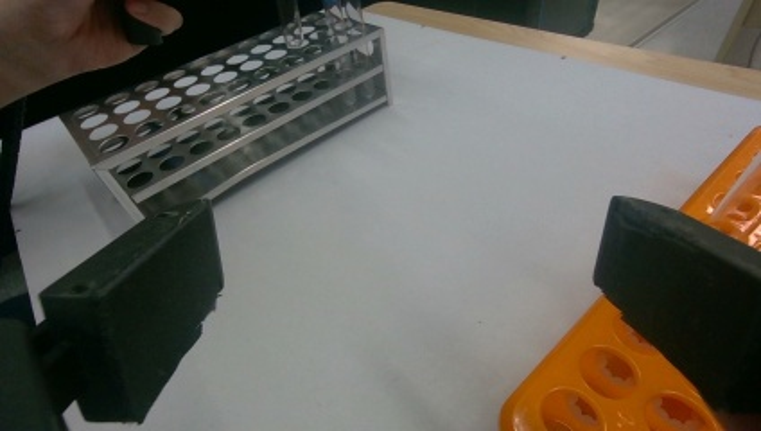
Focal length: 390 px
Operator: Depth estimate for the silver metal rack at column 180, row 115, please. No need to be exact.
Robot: 10 inches
